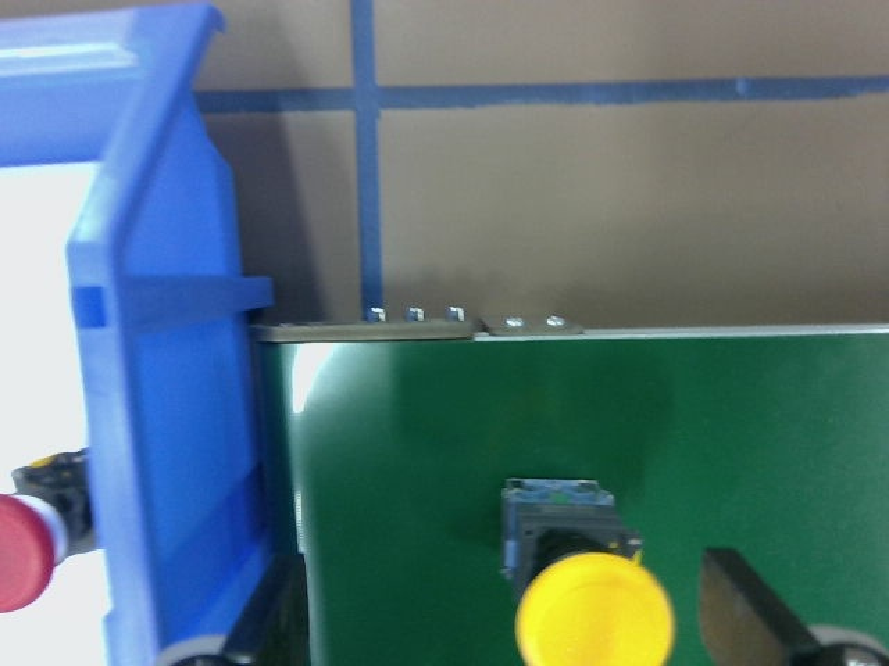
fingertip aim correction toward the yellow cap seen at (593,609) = right: 2.6 centimeters, down: 1.6 centimeters
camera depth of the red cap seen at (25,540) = 19.5 centimeters
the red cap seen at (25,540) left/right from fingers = left: 14.1 centimeters
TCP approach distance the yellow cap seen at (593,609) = 0.7 centimeters
